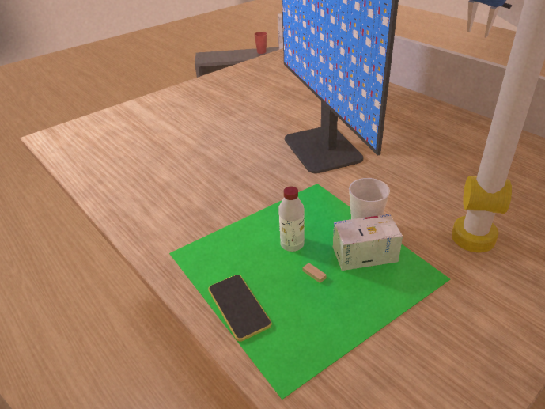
Input: how far is the cup located at [368, 193] from the bottle located at [291, 221] in real life
Use centimeters.
Output: 20.7 cm
Input: What's the distance from my viewpoint to the bottle located at [291, 221] in centimeters?
Output: 94.7 cm
Input: distance camera the block located at [314, 273]
Use centimeters.
Output: 93.2 cm
Input: What's the distance to the cup located at [368, 193] from the camera position in centimeters?
Output: 103.3 cm
Input: How far from the camera would you say the surface at [444, 99] is in centimeters?
Output: 153.4 cm
Input: So which is further, the monitor located at [340, 56] or the surface at [313, 160]?
Output: the surface at [313, 160]
Input: Depth estimate for the surface at [527, 279], please. Use centimeters.
Output: 90.6 cm
Input: Estimate depth: the surface at [272, 304]. Use centimeters.
Output: 88.7 cm
